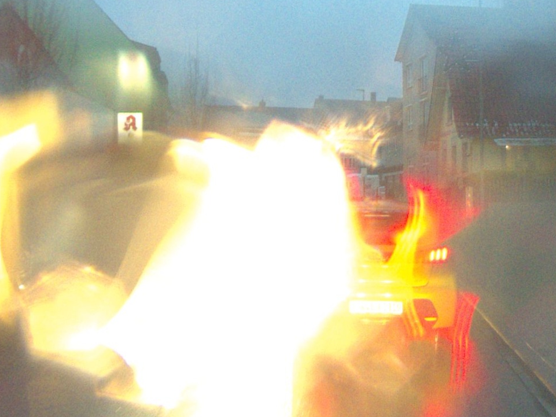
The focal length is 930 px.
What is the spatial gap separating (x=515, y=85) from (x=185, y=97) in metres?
15.9

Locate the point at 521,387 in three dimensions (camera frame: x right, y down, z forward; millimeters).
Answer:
(1934, 1363, 7304)

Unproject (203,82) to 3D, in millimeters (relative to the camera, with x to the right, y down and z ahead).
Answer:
(-2950, -4806, 37877)

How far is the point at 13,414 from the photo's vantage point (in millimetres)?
6798

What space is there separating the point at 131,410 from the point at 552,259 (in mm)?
14411

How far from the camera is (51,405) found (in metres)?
6.92

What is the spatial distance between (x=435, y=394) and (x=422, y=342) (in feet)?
1.57

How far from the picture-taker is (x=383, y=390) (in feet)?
28.2

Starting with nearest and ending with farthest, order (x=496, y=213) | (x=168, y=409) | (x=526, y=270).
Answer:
(x=168, y=409)
(x=526, y=270)
(x=496, y=213)

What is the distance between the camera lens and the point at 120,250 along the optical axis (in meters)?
25.0

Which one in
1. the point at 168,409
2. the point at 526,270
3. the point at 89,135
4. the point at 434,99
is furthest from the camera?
the point at 434,99

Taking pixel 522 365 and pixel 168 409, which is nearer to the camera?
pixel 168 409

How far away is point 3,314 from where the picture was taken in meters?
13.0

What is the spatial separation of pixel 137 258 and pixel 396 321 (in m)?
16.9

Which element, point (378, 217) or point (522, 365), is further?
point (378, 217)

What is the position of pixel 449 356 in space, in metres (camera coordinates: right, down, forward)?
(1.62, 1.33, 8.69)

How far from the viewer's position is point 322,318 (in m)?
8.76

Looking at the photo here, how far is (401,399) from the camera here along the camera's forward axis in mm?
8616

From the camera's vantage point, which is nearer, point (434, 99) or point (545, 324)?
point (545, 324)

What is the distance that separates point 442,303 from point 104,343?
3515 mm

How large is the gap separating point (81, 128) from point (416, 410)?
27.2 m

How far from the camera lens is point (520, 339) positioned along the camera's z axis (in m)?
9.45

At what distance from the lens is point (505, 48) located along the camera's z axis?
44510 mm
